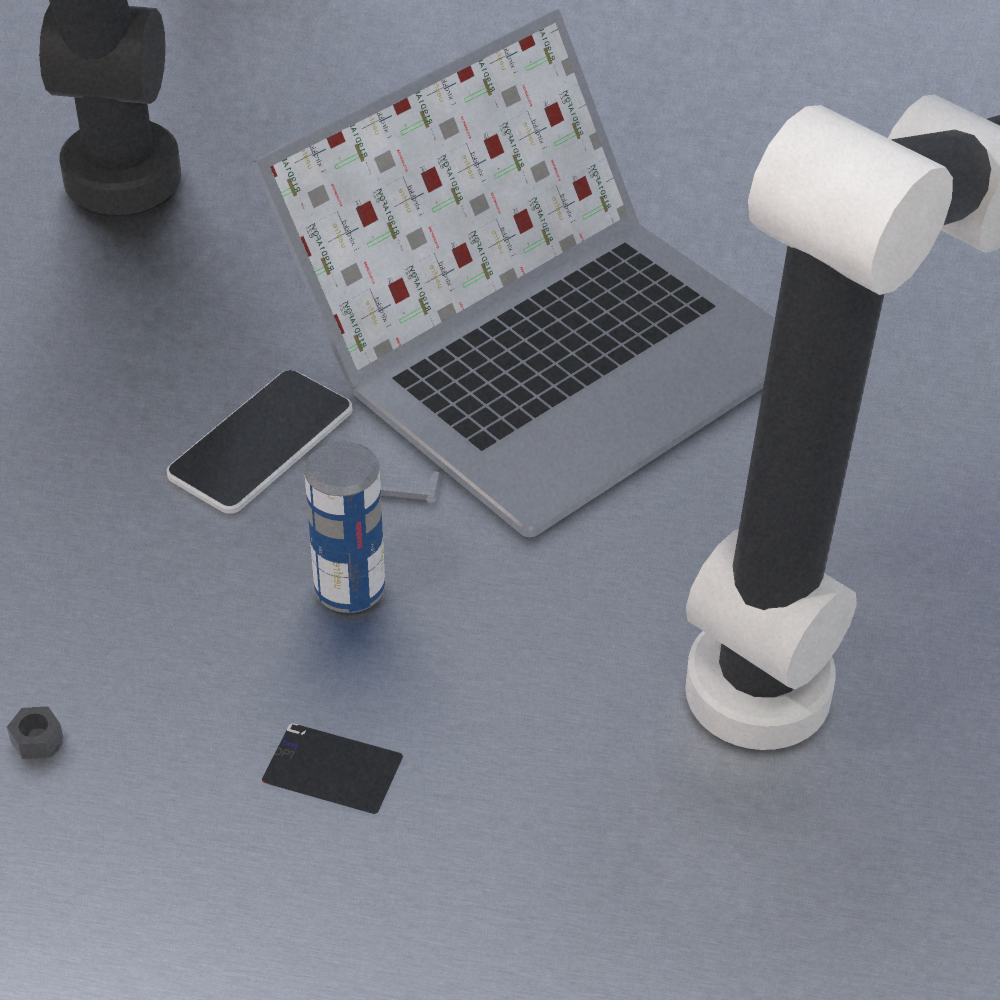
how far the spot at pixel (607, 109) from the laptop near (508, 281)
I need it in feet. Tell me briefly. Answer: Straight-line distance, the spot at pixel (607, 109) to the laptop near (508, 281): 1.0 feet.
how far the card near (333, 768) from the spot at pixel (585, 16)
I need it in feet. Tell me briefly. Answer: Straight-line distance, the card near (333, 768) to the spot at pixel (585, 16): 3.1 feet.
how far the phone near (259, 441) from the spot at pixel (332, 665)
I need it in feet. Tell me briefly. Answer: Straight-line distance, the phone near (259, 441) to the spot at pixel (332, 665): 0.8 feet.
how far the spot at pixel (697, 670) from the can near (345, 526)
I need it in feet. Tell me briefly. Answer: Straight-line distance, the spot at pixel (697, 670) to the can near (345, 526): 0.9 feet.
